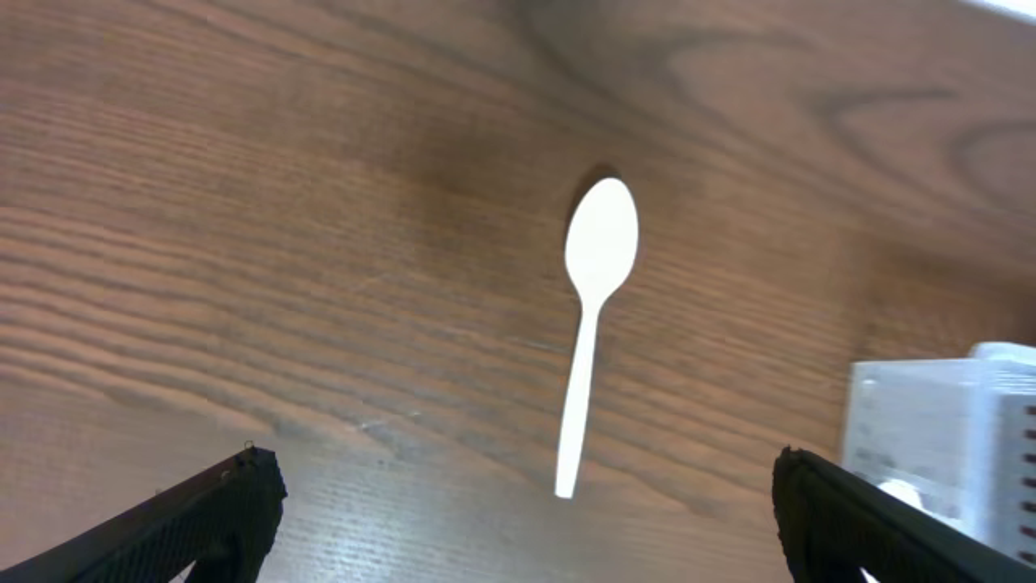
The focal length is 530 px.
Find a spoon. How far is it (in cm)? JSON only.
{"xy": [602, 229], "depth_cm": 29.1}
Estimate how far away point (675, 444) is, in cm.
28.9
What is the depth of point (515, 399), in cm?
27.9
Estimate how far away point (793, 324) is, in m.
0.30
